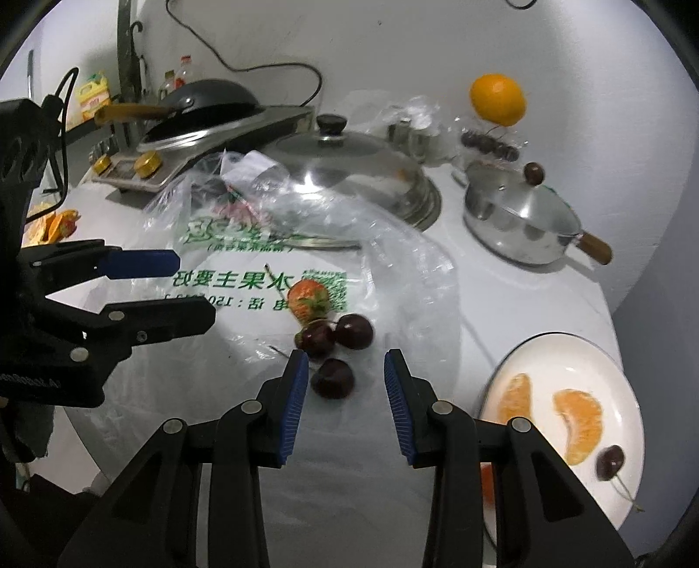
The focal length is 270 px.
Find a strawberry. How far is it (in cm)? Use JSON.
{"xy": [309, 298], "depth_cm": 18.5}
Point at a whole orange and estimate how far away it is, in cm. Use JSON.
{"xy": [498, 101], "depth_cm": 27.7}
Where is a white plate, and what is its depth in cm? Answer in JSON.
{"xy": [557, 361], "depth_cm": 16.0}
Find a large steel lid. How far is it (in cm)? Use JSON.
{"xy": [326, 158], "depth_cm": 29.3}
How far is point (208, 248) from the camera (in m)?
0.264
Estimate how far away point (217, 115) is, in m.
0.395
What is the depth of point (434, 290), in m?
0.174
